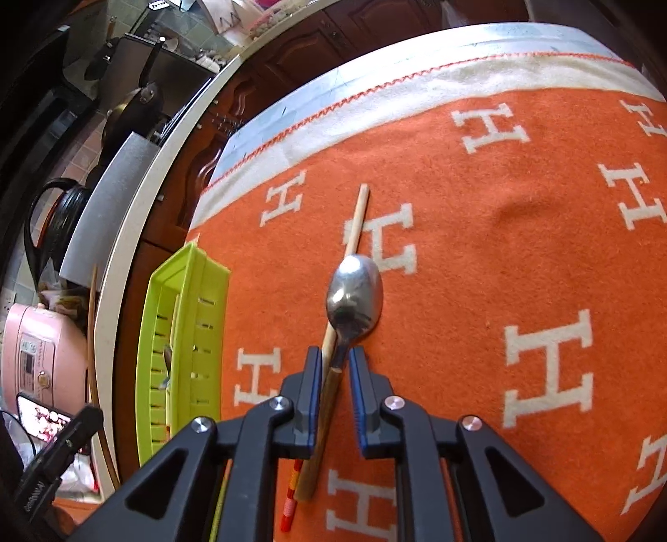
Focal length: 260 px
Point x=158, y=393: less than 20 in from camera? (Y/N)
=> Y
Report the point-to-point distance between point x=443, y=211 and point x=152, y=412. Use inches.
=> 12.3 in
Quick one: depth of point x=443, y=211 (inches)?
=> 4.9 in
which one closer to camera, point x=415, y=226 or point x=201, y=210?
=> Point x=415, y=226
